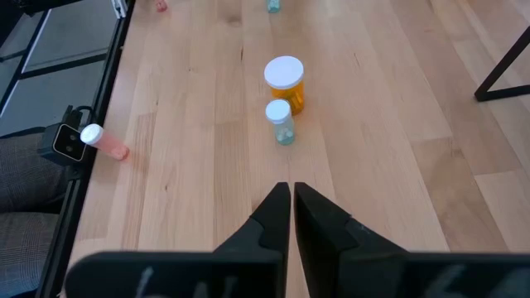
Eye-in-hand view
Q1. Could a parallel gripper set to 0.9in close around the white cap seen at column 284, row 69?
A1. No

Q2. How far off is the white cap seen at column 284, row 69 from whoever took this picture?
A2. 12.0in

